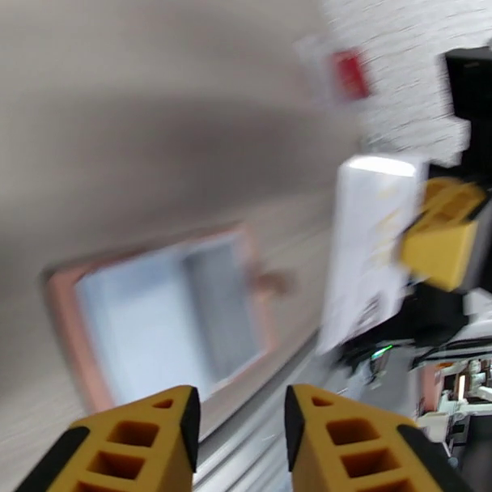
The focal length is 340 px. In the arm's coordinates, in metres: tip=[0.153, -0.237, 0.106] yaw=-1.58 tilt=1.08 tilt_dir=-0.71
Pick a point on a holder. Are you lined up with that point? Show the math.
Holder: pixel (66, 324)
Going straight down, the gripper lands at: (85, 365)
Error right in the image ~ -0.011 m
Error up in the image ~ 0.021 m
Image right, in the arm's axes = (cos(yaw), sin(yaw)) = (cos(-1.58), sin(-1.58)) = (-0.009, -1.000)
Image up, in the arm's axes = (-sin(yaw), cos(yaw)) = (1.000, -0.009)
Move = error right * image right + error up * image up = -0.011 * (-0.009, -1.000) + 0.021 * (1.000, -0.009) = (0.021, 0.011) m
Target = tip + move = (0.153, -0.237) + (0.021, 0.011) = (0.174, -0.226) m
Distance to move = sqrt(0.021**2 + 0.011**2) = 0.024 m
Lined up (within 0.02 m)? 0.024 >= 0.02, so no
